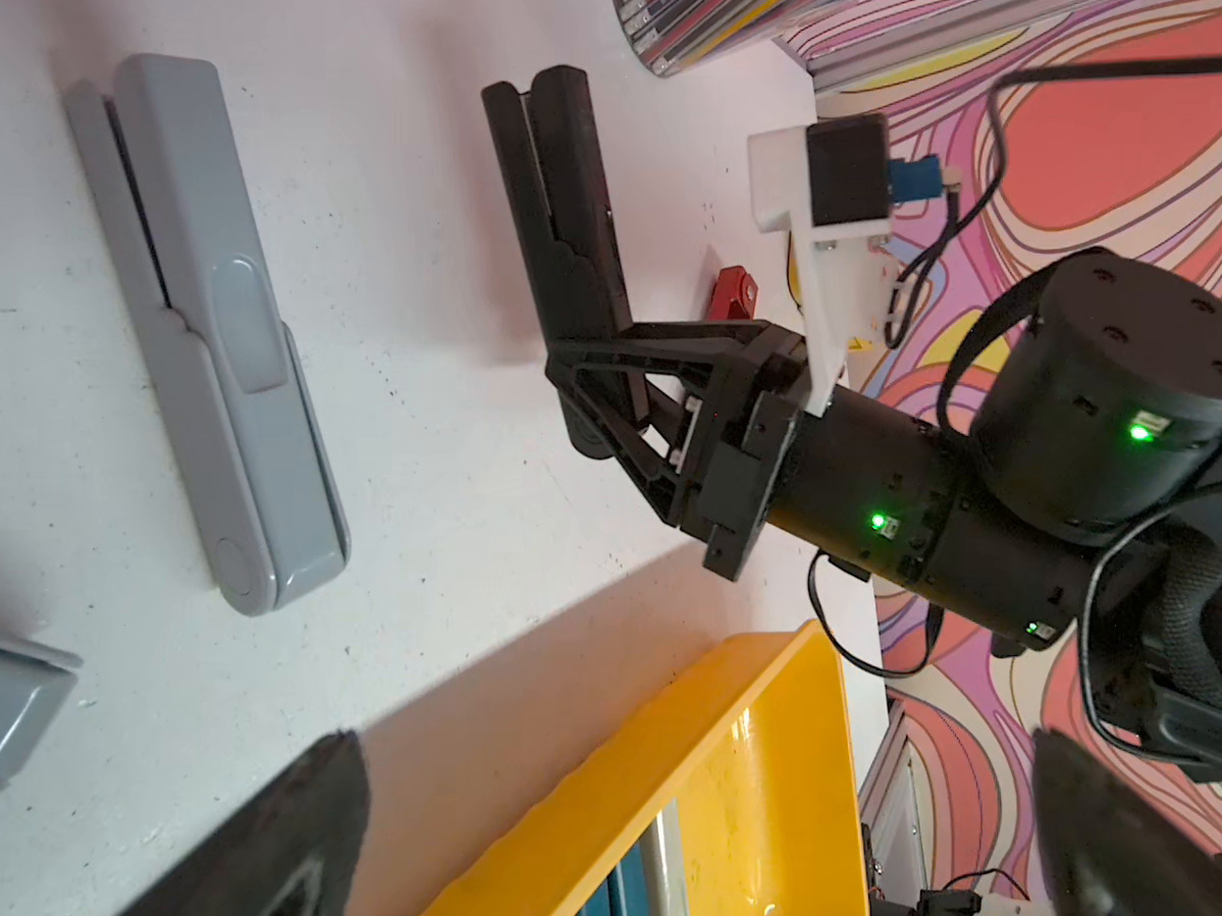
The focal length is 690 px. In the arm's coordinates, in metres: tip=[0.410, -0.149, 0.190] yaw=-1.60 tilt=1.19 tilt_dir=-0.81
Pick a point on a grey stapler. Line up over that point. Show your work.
Grey stapler: pixel (158, 145)
Spot straight below the gripper: (111, 681)
Error right in the picture ~ -0.024 m (as if seen from straight overhead; perspective puts the point's pixel right of the landing spot)
Error up in the picture ~ 0.123 m
Picture right, in the arm's axes = (cos(yaw), sin(yaw)) = (cos(-1.60), sin(-1.60)) = (-0.029, -1.000)
Picture up, in the arm's axes = (-sin(yaw), cos(yaw)) = (1.000, -0.029)
Move = error right * picture right + error up * picture up = -0.024 * (-0.029, -1.000) + 0.123 * (1.000, -0.029) = (0.124, 0.020) m
Goal = tip + move = (0.410, -0.149) + (0.124, 0.020) = (0.534, -0.129) m
Distance to move = sqrt(0.124**2 + 0.020**2) = 0.126 m
Lined up already (within 0.02 m)? 0.126 >= 0.02, so no
